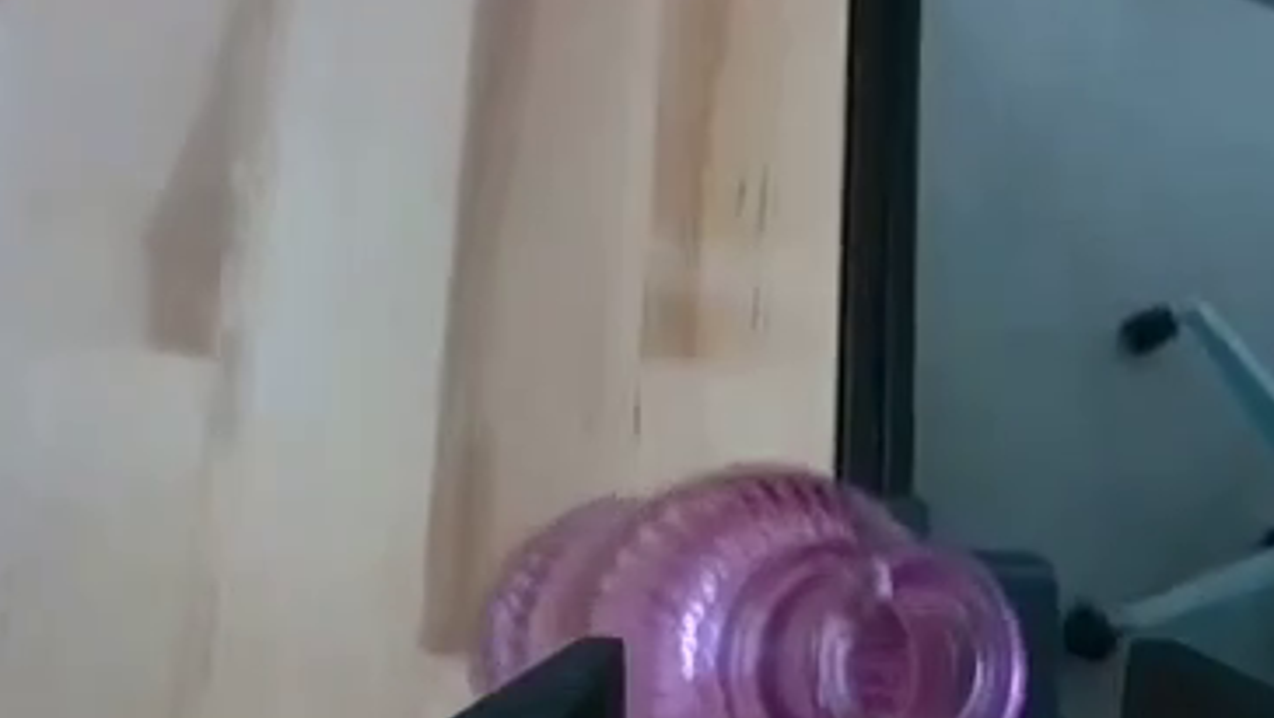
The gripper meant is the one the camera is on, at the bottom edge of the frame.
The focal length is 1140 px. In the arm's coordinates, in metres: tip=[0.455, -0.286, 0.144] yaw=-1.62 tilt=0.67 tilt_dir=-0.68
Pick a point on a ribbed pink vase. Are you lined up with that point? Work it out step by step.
Ribbed pink vase: at (824, 639)
Spot straight below the gripper: (701, 693)
Error right in the image ≈ 0.016 m
Error up in the image ≈ 0.008 m
Image right, in the arm's axes = (cos(yaw), sin(yaw)) = (cos(-1.62), sin(-1.62)) = (-0.049, -0.999)
Image up, in the arm's axes = (-sin(yaw), cos(yaw)) = (0.999, -0.049)
Move = error right × image right + error up × image up = 0.016 × (-0.049, -0.999) + 0.008 × (0.999, -0.049) = (0.007, -0.016) m
Target = tip + move = (0.455, -0.286) + (0.007, -0.016) = (0.462, -0.302) m
Distance to move = √(0.007² + (-0.016)²) = 0.017 m
Lined up (within 0.02 m)? 0.017 < 0.02, so yes
